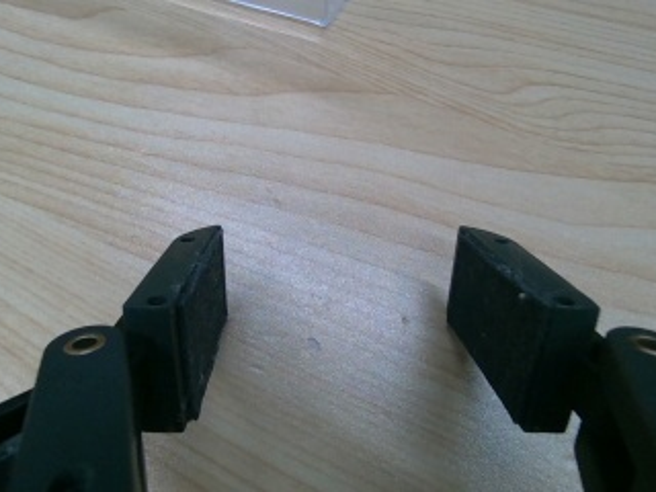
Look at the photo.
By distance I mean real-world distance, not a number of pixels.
Pixel column 259, row 167 is how far from pixel column 488, row 335? Roughly is fine. Answer: 3 inches
Give the depth of pixel column 255, row 456 relative to the camera. Roughly is fine. Answer: 4 inches
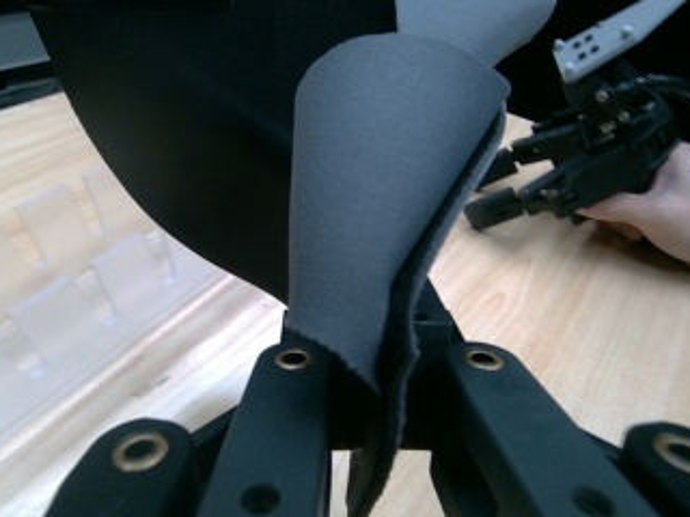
Pixel column 647, row 259 is how far from pixel column 602, row 132? Roughly is fine. Answer: 5 inches
Give the depth of pixel column 246, row 477 relative to the camera. Roughly is fine. Answer: 2 inches
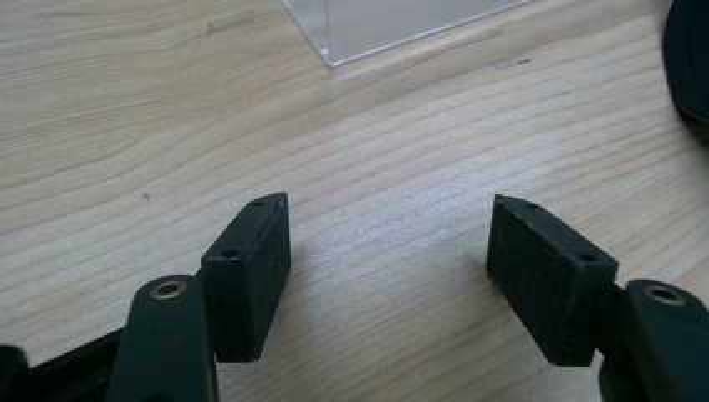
Pixel column 515, row 188 is how far from pixel column 529, row 235? Roughly is fine. Answer: 3 inches
Give the depth of pixel column 673, row 295 relative to the camera. Roughly is fine. Answer: 3 inches
